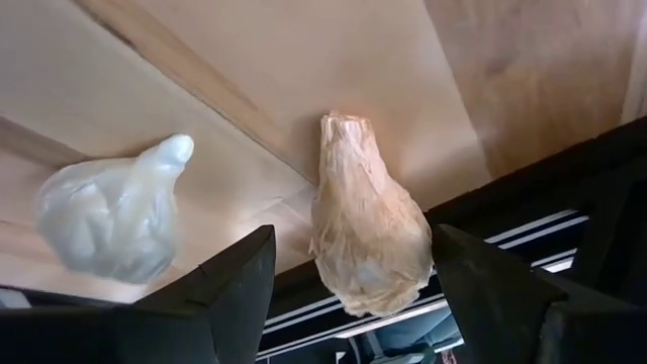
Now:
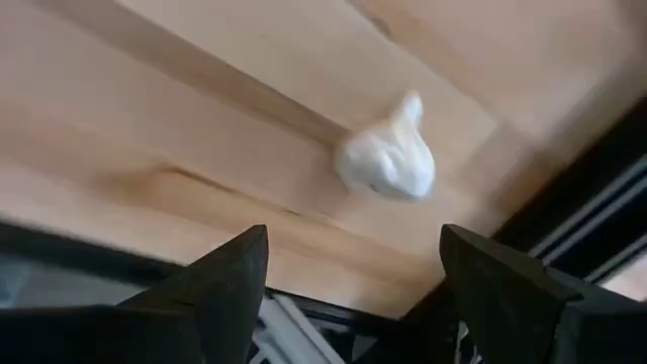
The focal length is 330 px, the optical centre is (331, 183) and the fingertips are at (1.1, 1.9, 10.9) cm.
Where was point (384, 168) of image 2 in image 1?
[76, 237]
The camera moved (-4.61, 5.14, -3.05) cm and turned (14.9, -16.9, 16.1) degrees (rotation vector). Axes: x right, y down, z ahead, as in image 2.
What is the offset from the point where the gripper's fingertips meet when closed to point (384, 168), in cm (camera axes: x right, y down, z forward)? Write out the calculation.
In image 1: (76, 237)
Lens distortion: small
With the camera's turn undone = (76, 237) rotated by (-14.9, 16.9, -16.1) degrees = (222, 368)
Parallax in y = 368 - 168 = 200 px
Pixels from centre = 368 - 183 = 185 px
Depth = (focal length · move down - pixels from centre · move ahead) / parallax = (330 · 5.14 - 185 · (-3.05)) / 200 = (1696.2 - (-564.25)) / 200 = 2260.45 / 200 = 11.3 cm
Right of the camera = (x - centre x) · depth / focal length = (384 - 331) · 11.3 / 330 = 1.8 cm
Down from the camera = (y - centre y) · depth / focal length = (168 - 183) · 11.3 / 330 = -0.5 cm
From the fingertips = (right, down, depth) - fingertips = (1.8, -0.5, 11.3) - (1.1, 1.9, 10.9) = (0.7, -2.4, 0.4) cm
Would the fingertips close on that exact spot? no
